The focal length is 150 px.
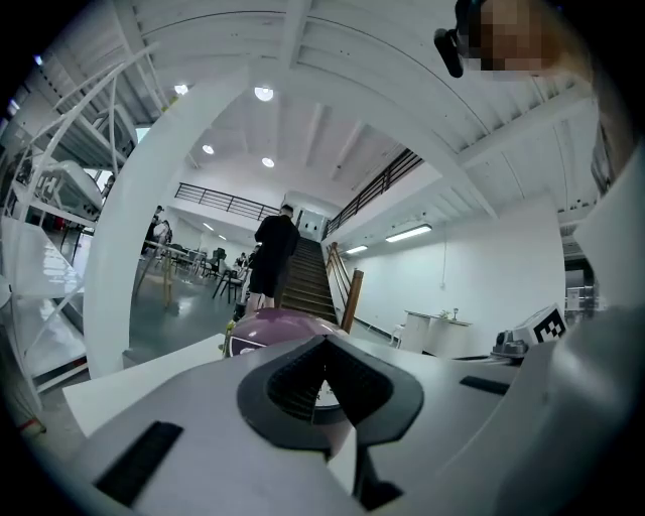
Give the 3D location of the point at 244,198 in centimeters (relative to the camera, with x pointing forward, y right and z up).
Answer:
(617.6, -348.8, 284.3)

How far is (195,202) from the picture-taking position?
5342mm

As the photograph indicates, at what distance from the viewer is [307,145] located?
5510mm

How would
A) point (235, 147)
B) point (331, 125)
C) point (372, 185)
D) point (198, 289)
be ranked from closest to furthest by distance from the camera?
1. point (198, 289)
2. point (372, 185)
3. point (331, 125)
4. point (235, 147)

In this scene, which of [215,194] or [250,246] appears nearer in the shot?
[215,194]

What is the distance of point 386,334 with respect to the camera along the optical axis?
3.272 metres

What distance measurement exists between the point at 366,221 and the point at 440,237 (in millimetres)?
1587

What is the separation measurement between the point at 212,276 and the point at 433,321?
6392 mm

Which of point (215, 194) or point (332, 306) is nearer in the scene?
point (332, 306)

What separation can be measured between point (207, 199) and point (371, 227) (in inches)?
274.14

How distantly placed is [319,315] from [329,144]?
20.778 ft

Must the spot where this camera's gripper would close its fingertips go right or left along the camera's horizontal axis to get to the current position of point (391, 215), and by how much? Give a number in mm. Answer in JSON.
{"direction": "right", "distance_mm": 1300}

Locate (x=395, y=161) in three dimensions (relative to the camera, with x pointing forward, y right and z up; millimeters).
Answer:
(2865, 1654, 2223)

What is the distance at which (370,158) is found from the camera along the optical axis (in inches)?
216.98

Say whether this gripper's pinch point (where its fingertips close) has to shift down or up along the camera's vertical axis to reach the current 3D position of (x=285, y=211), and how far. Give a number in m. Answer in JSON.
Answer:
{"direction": "up", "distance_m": 0.725}

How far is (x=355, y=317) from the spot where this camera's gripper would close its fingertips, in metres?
5.158

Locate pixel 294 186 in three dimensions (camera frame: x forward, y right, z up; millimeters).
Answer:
(6907, -1302, 3591)

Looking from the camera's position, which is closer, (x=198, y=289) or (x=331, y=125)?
(x=198, y=289)

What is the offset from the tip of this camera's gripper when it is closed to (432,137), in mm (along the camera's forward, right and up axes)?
(992, 1137, 1326)

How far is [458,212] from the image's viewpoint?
6.939ft

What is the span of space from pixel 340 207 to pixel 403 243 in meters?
4.592

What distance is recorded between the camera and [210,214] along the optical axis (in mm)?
5603

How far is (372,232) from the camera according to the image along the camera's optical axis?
404.8cm

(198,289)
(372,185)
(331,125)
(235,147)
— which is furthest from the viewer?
(235,147)

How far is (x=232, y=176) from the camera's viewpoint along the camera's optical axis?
5.976m

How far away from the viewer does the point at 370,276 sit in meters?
4.674

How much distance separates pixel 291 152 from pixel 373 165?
3714 mm
